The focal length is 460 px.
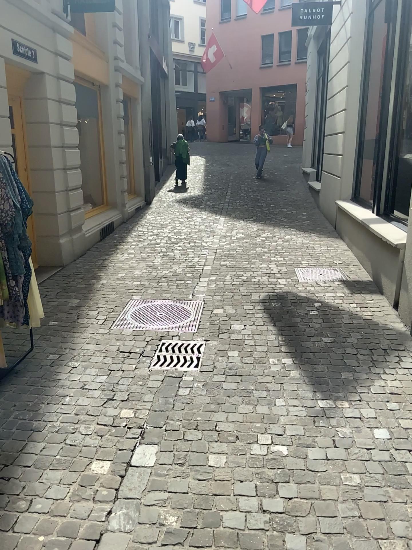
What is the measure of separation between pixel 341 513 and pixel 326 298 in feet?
10.1

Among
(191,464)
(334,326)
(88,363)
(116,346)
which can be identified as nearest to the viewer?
(191,464)

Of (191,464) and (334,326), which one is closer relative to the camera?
(191,464)

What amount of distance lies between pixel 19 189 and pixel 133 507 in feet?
7.39

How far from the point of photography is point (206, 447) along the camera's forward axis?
8.18 ft

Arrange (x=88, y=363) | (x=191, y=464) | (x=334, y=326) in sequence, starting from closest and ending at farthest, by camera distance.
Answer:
(x=191, y=464)
(x=88, y=363)
(x=334, y=326)

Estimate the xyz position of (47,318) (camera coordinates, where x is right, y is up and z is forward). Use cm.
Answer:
(-151, -47, 437)

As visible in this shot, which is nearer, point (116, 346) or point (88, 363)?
point (88, 363)

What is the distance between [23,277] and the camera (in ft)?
11.0

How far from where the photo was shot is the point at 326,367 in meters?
3.40

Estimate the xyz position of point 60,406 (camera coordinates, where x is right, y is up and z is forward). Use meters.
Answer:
(-0.92, -0.87, 2.90)

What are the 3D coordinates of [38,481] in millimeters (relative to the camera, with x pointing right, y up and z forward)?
(-811, -1033, 2225)

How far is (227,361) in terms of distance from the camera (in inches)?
140

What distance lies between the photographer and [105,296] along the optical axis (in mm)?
4824

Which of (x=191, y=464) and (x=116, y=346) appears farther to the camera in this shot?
(x=116, y=346)

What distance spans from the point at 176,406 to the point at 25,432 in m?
0.89

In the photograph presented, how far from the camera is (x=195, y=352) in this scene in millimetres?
3721

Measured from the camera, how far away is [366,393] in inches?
119

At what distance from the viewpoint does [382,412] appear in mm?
2797

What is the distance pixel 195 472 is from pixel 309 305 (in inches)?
109

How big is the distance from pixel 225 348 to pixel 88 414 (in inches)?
52.9

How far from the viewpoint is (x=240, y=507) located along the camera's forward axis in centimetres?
207

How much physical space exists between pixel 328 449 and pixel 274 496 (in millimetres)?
480
